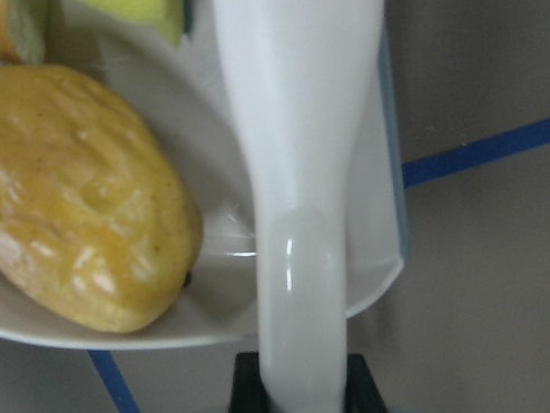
[request] distance camera pixel <259, 237>
[reply] 133 mm
[request] Pixel <409, 263> or pixel <6, 200>, farther from camera?
[reply] pixel <409, 263>
[request] If I'm looking through this camera, how far away is pixel <88, 15>?
[reply] 174 mm
